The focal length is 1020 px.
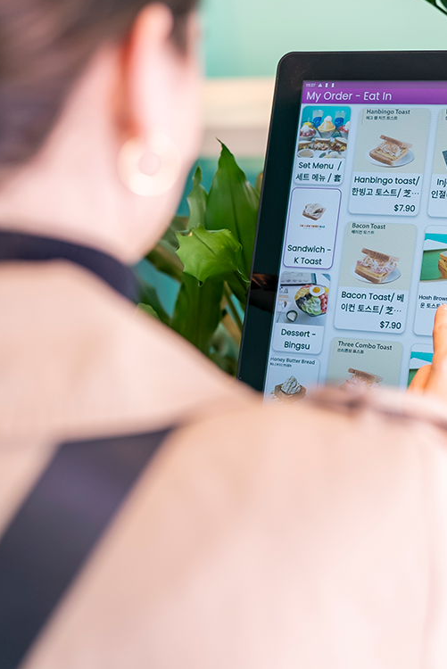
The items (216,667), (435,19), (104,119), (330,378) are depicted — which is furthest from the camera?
(435,19)

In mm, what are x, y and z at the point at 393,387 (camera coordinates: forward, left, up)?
(926, -156, -49)

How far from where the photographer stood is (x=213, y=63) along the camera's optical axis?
2.41 meters

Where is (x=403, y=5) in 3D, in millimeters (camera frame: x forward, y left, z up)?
(2095, -370, 673)

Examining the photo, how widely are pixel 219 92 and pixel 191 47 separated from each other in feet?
5.74

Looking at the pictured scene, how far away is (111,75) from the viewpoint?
0.50m

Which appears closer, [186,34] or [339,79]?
[186,34]

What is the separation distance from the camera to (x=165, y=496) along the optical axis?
0.43 m

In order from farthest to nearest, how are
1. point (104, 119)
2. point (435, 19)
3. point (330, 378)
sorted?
point (435, 19)
point (330, 378)
point (104, 119)

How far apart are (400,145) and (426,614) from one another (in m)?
0.61

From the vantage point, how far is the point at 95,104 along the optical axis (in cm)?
49

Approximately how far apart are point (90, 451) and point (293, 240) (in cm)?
59

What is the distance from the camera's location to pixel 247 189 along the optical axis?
125 cm

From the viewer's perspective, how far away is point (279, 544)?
420 mm

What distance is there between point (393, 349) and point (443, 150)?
0.19 meters

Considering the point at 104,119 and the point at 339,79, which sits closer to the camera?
the point at 104,119

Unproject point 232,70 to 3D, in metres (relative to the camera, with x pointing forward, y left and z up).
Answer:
(2.39, -0.02, 0.61)

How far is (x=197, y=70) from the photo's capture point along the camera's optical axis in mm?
553

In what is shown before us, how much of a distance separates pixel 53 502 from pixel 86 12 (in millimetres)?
216

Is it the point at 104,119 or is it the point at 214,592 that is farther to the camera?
the point at 104,119

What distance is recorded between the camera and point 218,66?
94.7 inches

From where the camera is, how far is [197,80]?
555mm

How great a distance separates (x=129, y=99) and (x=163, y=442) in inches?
6.7
